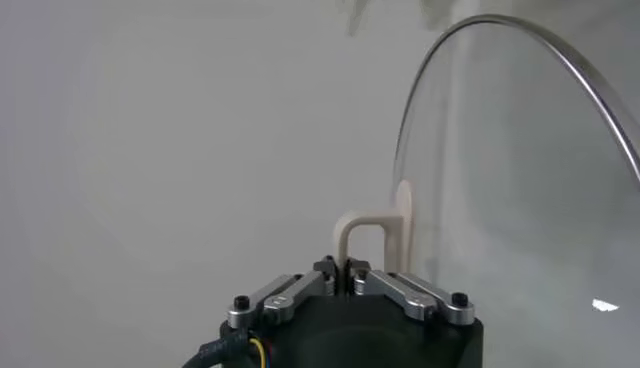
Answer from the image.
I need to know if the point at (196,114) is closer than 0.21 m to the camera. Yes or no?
No
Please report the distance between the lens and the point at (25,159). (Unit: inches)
About 20.4 in from the camera.
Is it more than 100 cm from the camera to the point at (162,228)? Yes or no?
No
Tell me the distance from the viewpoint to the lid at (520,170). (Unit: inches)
About 12.8 in from the camera.
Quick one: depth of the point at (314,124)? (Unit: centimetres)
Around 53.7 cm.
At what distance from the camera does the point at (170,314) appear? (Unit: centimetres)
The depth is 56.7 cm.
